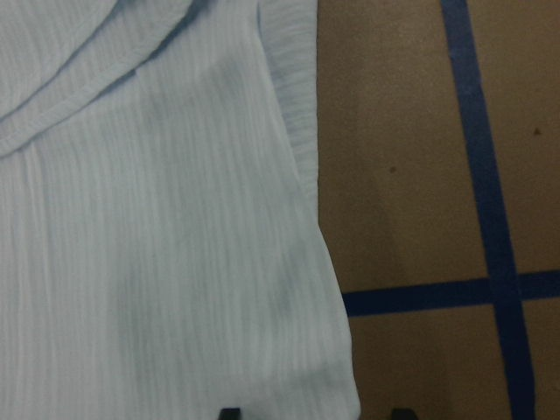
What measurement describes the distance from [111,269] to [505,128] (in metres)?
0.176

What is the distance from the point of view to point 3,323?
193mm

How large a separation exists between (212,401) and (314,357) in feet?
0.161

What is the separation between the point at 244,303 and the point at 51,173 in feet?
0.376

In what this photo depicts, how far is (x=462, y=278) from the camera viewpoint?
15.6 centimetres

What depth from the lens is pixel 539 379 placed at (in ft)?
0.486

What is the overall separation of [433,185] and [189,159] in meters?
0.104

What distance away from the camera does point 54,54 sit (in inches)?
7.91

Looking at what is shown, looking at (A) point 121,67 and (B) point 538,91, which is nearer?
(B) point 538,91

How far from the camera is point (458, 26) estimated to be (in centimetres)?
16.3

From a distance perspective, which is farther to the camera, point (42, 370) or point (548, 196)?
point (42, 370)

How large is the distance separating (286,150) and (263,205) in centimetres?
2.5

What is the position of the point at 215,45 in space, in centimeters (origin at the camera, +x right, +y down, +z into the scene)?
(-2.9, -7.2, 17.8)

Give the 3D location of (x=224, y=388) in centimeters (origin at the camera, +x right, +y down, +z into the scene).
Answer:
(-2.3, 7.5, 16.7)

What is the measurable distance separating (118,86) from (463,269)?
17.2cm

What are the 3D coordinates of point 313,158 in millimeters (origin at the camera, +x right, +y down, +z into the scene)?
(13, -20, 165)

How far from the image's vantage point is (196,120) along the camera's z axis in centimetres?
18.0

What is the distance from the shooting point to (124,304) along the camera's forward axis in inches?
7.11

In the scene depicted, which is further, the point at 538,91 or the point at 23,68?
the point at 23,68

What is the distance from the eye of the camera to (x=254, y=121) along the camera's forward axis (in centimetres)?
17.0

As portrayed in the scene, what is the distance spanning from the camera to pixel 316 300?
160mm
